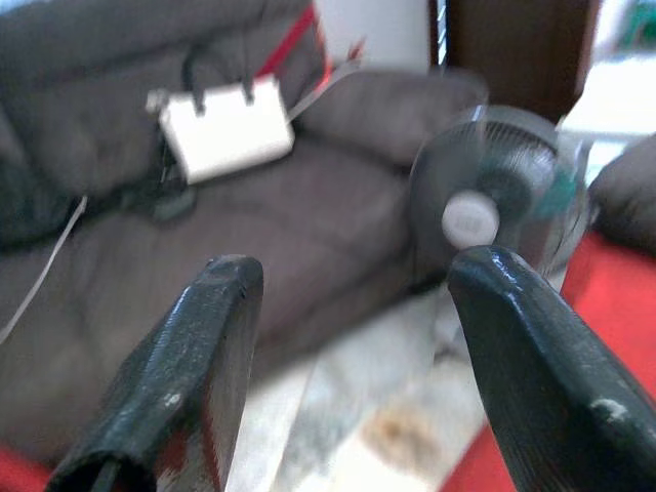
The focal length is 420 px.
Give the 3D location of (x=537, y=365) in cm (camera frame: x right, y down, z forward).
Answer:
(3.2, 1.9, 6.4)

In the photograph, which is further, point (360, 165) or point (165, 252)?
point (360, 165)

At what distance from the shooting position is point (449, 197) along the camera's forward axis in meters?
0.785

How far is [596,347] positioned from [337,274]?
32.52 inches

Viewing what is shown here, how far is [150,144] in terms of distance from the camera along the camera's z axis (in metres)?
1.062

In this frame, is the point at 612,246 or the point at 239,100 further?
the point at 239,100

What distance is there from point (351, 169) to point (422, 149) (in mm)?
177

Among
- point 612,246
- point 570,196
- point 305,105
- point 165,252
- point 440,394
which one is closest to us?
point 612,246

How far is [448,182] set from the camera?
787 millimetres

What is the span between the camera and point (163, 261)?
2.595ft

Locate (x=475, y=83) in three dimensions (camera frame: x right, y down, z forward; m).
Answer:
(0.326, -0.361, 0.942)

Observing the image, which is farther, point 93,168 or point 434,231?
point 93,168

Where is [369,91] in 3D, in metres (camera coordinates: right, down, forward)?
(0.093, -0.369, 1.018)

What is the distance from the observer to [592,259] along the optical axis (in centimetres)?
57.4

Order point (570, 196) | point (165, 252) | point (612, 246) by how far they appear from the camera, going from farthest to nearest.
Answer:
1. point (165, 252)
2. point (570, 196)
3. point (612, 246)

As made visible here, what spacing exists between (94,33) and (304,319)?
0.872m

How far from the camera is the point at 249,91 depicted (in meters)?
1.050

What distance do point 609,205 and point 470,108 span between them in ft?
1.492

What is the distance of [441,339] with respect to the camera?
1045 millimetres

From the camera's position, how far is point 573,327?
0.065 m

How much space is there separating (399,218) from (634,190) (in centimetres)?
46.8

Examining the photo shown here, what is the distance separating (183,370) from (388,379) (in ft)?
3.301

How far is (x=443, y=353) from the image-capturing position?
1033mm
